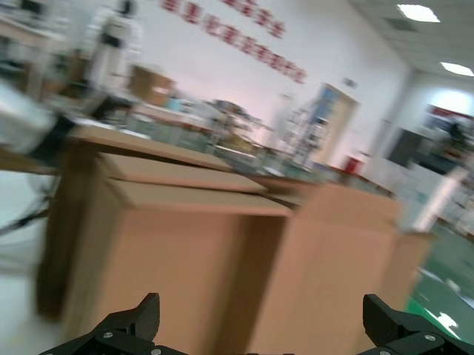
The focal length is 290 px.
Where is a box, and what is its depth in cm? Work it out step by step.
Location: (150, 86)
Edge pixels: (131, 79), (169, 94)
Size in pixels = √((169 − 131)² + (94 − 79)²) = 41 px
Actual size ≈ 39.9 cm
Depth = focal length × actual size / size in pixels = 290 × 39.9 / 41 = 282.2 cm
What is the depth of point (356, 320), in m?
0.41
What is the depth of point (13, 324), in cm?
35.0
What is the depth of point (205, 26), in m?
4.86
